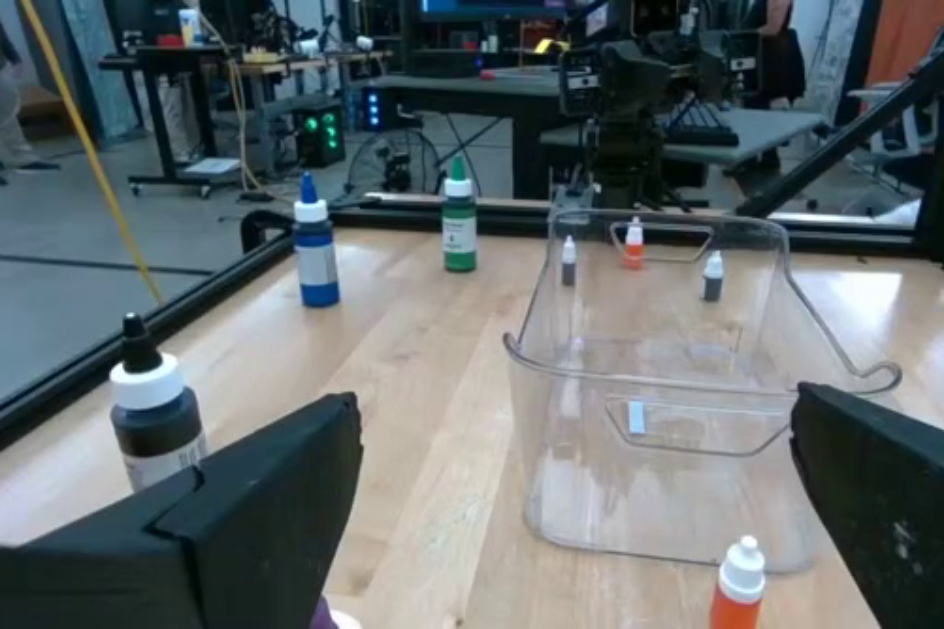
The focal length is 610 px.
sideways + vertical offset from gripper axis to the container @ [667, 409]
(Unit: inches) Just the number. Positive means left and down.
(-2.1, 3.1)
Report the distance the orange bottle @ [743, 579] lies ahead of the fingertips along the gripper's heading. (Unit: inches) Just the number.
3.4
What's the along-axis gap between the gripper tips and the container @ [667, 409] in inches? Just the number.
5.1
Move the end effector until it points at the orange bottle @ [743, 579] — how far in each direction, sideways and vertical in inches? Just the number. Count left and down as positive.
(-3.1, 5.0)
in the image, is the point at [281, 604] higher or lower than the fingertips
lower
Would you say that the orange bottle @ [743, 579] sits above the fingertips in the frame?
no
